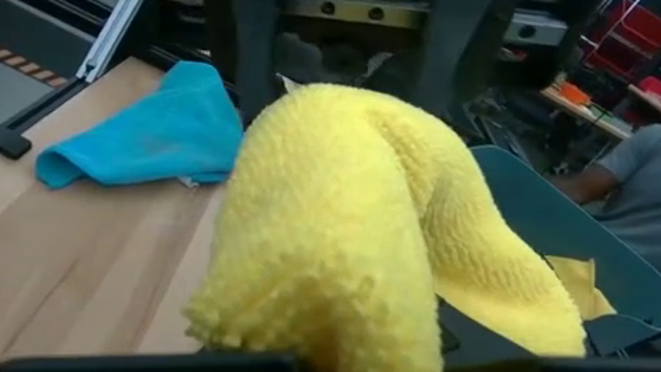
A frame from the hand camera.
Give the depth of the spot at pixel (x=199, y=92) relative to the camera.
51.0cm
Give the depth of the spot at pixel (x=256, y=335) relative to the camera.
6.1cm
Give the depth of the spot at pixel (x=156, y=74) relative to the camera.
57.6cm
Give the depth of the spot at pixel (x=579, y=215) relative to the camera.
61.3cm
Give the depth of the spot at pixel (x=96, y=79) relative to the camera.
50.3cm
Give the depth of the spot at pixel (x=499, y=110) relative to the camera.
376.8cm
